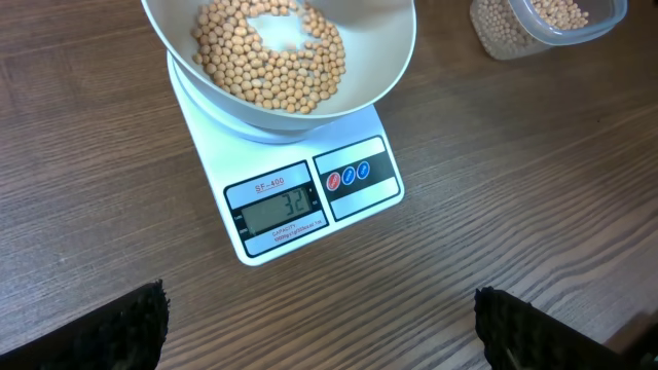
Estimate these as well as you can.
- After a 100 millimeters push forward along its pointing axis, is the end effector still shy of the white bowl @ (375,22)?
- yep
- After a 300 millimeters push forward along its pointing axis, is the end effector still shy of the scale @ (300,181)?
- nope
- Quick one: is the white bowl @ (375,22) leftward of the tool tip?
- nope
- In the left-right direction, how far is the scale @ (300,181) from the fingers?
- Should be 23 millimeters to the left.
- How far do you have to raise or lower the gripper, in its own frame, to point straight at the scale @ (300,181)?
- Go 40 millimeters down.
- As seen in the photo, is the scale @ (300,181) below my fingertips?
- Nope.
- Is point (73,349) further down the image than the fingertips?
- Yep.
